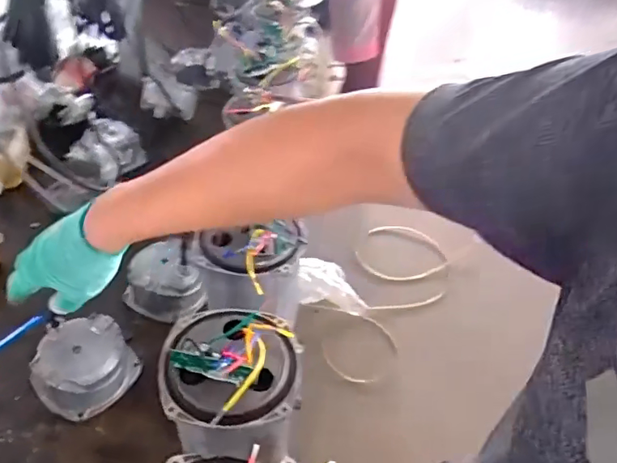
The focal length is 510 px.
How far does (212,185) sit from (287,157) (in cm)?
8.0

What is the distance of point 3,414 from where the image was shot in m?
0.67

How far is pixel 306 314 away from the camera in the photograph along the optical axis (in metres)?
1.90

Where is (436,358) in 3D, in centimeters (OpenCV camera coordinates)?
(47.9, 48.5, 201.0)

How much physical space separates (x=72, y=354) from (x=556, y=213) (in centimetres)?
61.9

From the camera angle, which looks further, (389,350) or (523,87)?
(389,350)

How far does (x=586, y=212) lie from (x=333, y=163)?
0.580ft

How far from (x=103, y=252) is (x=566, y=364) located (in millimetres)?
371

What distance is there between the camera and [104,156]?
1.01 meters

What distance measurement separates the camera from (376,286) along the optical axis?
6.440 feet

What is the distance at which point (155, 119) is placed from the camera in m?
1.25

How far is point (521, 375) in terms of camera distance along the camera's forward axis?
6.689ft

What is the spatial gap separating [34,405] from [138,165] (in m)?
0.61

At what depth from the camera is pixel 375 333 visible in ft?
6.46

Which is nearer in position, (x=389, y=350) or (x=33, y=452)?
(x=33, y=452)

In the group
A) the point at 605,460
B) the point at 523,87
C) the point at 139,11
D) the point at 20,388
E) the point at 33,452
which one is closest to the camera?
the point at 605,460

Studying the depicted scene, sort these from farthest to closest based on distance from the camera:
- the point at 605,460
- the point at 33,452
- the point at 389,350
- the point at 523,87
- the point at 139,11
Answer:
the point at 389,350 → the point at 139,11 → the point at 33,452 → the point at 523,87 → the point at 605,460

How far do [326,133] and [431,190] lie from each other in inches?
3.64

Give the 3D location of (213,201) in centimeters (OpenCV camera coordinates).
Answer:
(-8.3, -2.6, 43.8)

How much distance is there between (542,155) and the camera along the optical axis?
288 mm

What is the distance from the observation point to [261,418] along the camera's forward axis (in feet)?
1.49

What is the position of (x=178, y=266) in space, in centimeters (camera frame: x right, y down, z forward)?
(-20.3, 5.5, 78.1)

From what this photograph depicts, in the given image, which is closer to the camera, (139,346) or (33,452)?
(33,452)
